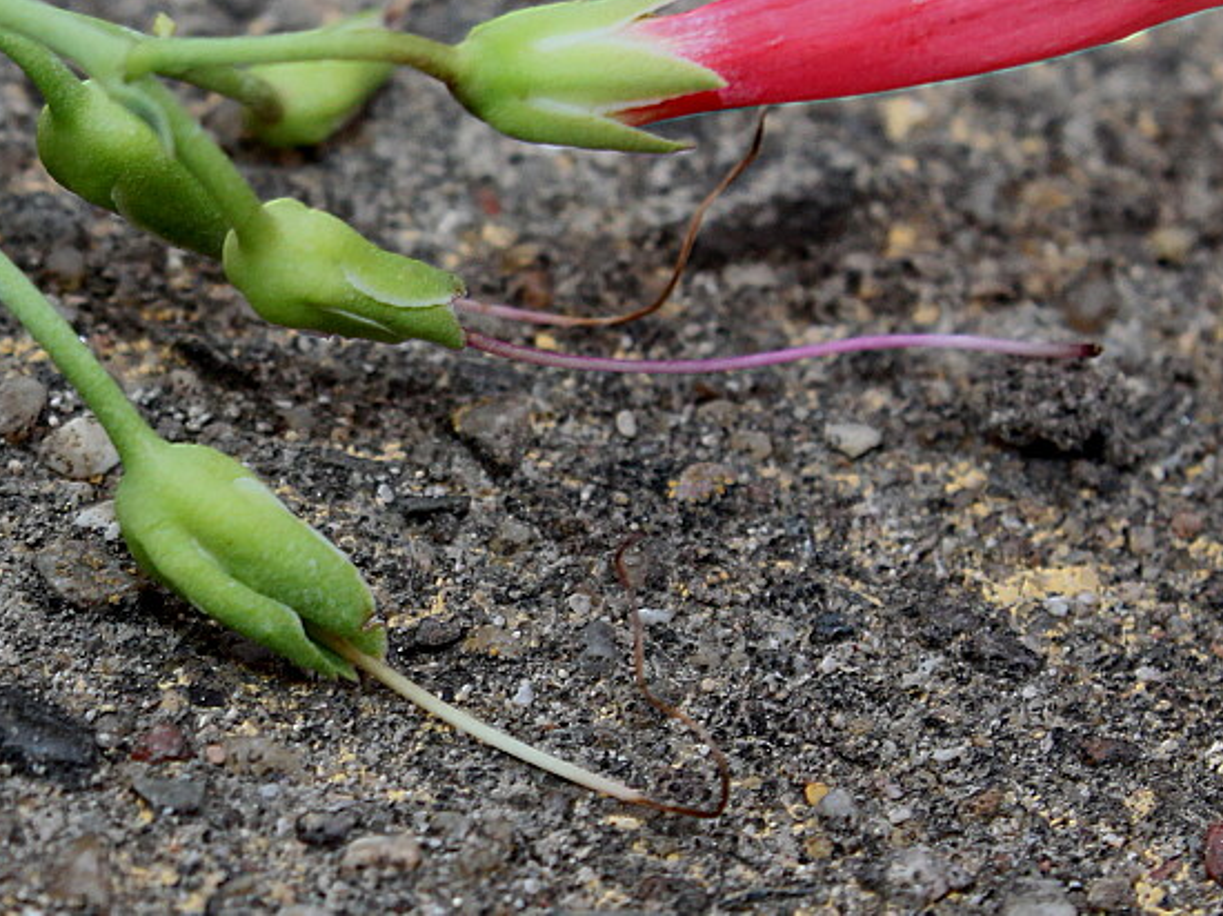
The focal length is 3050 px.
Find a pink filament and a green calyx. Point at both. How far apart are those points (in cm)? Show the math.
Pink filament: pixel (783, 354), depth: about 13.4 cm
Green calyx: pixel (574, 72), depth: about 12.7 cm
Offset in the image plane: about 1.5 cm
Depth offset = 13.4 - 12.7 = 0.7 cm
Straight-line distance = sqrt(offset in the image plane^2 + depth offset^2) = sqrt(1.5^2 + 0.7^2) = 1.7 cm
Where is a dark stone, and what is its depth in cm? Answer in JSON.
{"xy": [34, 737], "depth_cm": 12.3}
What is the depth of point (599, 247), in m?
0.15
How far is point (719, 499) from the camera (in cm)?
14.0
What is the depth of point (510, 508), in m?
0.14
